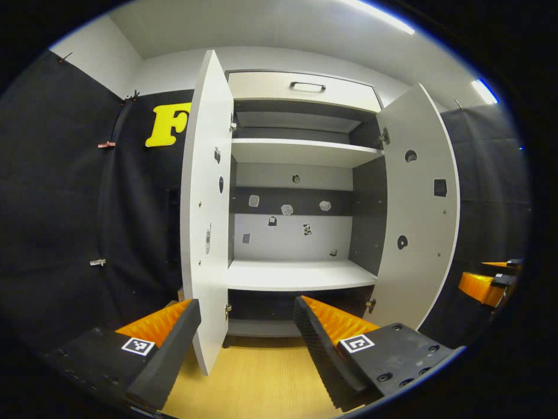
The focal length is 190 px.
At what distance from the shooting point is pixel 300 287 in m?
0.112

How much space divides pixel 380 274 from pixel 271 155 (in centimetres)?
12.3

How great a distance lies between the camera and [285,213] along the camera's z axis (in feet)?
0.558

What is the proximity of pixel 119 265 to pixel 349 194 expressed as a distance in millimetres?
270

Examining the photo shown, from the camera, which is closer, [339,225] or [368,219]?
[368,219]

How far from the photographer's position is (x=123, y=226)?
163 millimetres

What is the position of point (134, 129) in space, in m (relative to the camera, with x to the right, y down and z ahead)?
(-0.164, -0.110, 0.159)

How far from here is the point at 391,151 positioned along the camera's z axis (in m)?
0.101

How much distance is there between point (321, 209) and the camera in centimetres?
17.3

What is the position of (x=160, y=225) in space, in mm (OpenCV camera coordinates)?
(-124, 19, 175)

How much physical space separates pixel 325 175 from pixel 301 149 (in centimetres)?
5.7

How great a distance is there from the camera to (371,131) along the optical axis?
122 mm

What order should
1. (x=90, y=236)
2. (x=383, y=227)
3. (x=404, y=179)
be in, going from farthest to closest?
(x=90, y=236) > (x=383, y=227) > (x=404, y=179)

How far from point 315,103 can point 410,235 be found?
0.105 meters

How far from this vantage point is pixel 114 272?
0.158 metres

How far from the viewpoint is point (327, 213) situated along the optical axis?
173 millimetres

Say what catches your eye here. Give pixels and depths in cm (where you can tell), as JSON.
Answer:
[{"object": "shoe cabinet", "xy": [302, 174], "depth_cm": 17.0}, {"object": "pale wooden floor", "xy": [257, 382]}]

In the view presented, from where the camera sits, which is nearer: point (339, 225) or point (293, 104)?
point (293, 104)
